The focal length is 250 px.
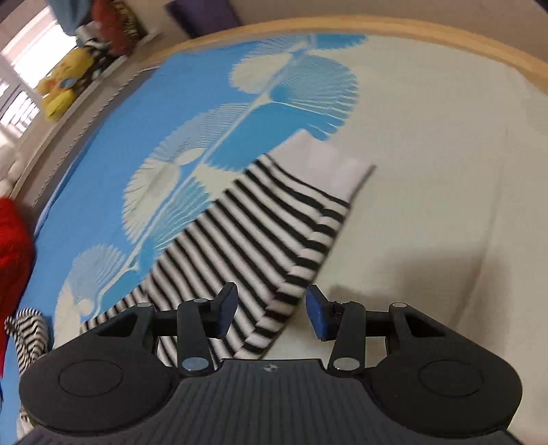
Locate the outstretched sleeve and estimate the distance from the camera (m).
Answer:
[260,239], 0.240 m

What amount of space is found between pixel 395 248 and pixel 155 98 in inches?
26.12

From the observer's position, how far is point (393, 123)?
240 millimetres

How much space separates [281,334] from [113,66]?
48.97 inches

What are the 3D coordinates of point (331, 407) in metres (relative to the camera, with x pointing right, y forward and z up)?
(0.012, 0.042, -0.036)

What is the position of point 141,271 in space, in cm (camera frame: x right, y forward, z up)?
(-16.6, 29.3, -5.3)

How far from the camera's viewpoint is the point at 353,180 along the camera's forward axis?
23.1cm

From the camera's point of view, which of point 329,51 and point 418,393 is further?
point 329,51

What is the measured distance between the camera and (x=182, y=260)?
256mm

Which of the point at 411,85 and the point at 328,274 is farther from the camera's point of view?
the point at 411,85

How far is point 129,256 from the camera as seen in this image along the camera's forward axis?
1.038ft

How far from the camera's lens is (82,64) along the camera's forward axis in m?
0.732

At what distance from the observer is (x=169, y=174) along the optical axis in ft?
1.188

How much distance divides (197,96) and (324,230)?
1.343ft

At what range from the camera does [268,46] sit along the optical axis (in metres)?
0.444

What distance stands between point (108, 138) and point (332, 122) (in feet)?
2.079

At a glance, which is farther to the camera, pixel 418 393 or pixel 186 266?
pixel 186 266

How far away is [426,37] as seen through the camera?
0.267 metres
